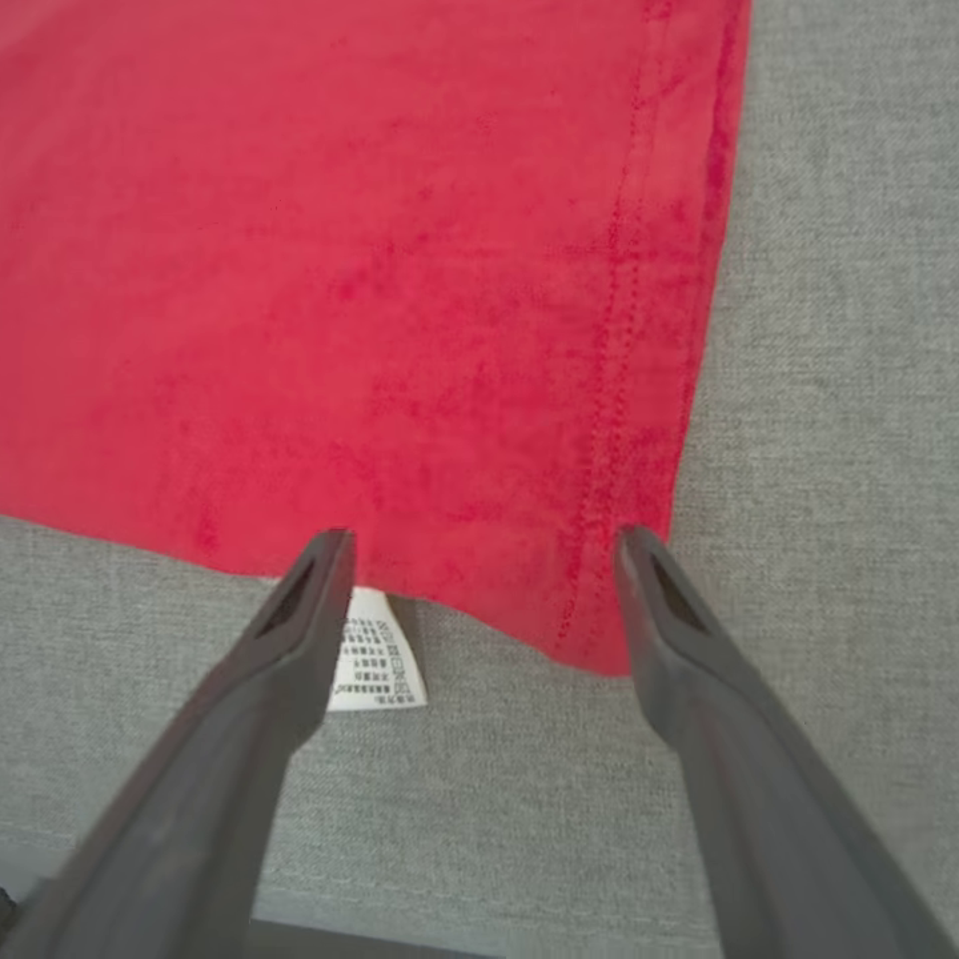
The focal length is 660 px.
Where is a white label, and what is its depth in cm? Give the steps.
Location: (377, 654)
Opposite edges: (377, 590), (377, 710)
Apparent span = 710 − 590 = 120 px
Real span ≈ 2.4 cm
Depth = focal length × real span / apparent span = 660 × 2.4 / 120 = 13.2 cm
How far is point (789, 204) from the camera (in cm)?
13.0
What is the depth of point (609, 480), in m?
0.129
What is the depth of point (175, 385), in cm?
14.9
